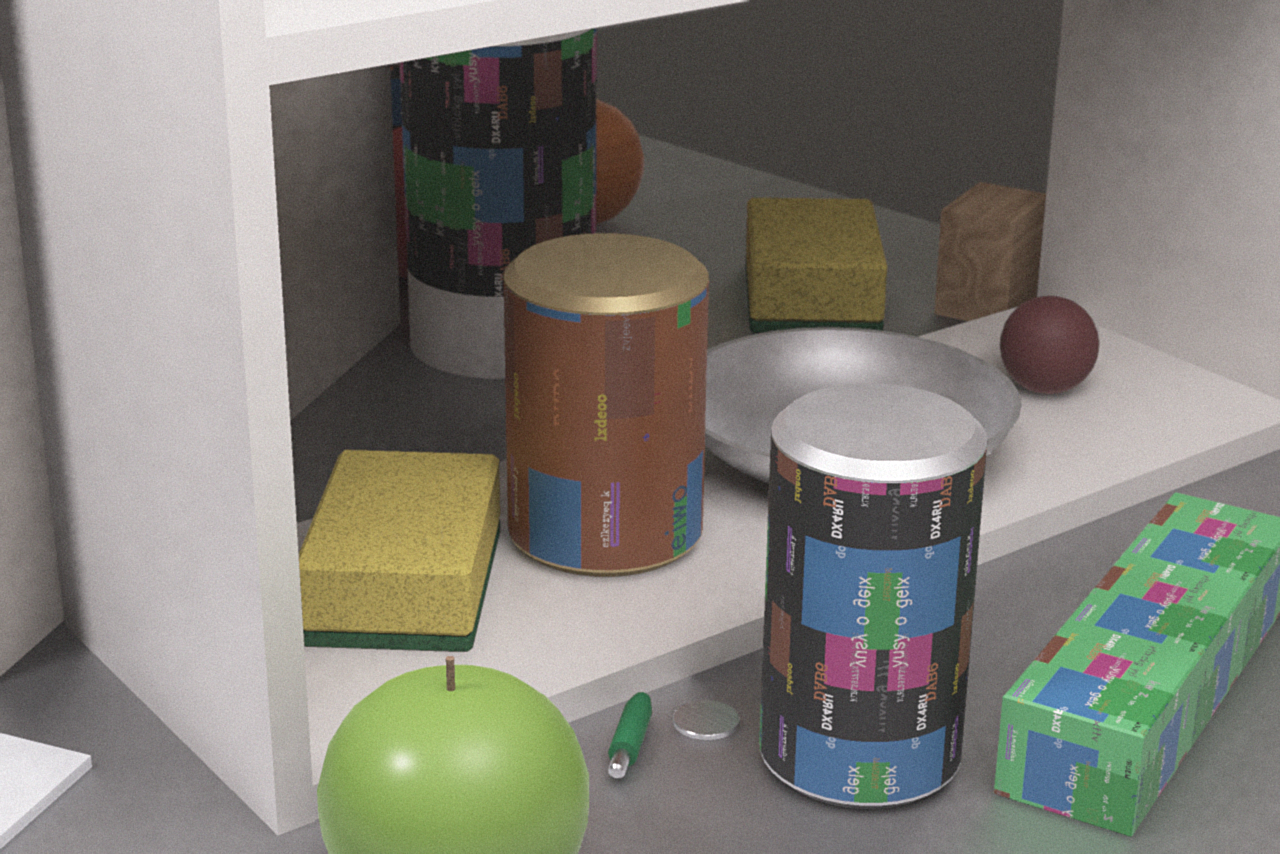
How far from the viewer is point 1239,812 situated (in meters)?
0.70

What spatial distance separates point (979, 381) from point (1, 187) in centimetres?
40.4

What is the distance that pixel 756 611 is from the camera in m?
0.79

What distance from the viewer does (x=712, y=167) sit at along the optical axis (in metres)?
1.30

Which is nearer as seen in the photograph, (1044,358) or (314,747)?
(314,747)

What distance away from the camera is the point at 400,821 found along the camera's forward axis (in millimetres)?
604

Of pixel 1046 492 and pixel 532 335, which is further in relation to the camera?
pixel 1046 492

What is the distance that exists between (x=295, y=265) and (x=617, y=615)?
255mm

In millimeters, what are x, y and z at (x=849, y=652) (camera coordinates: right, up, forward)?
(64, -69, 674)

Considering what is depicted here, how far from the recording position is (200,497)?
66.9cm

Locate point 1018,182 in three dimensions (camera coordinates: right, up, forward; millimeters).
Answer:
(701, 453, 4095)

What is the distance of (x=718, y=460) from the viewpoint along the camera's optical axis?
90.3cm

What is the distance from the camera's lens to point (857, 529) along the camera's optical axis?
656 millimetres

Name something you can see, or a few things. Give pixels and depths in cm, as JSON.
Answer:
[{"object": "block", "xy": [989, 251], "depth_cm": 106.1}, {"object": "can", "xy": [605, 402], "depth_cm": 77.8}]

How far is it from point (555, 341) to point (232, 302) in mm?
179

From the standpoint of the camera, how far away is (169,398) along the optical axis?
670 millimetres
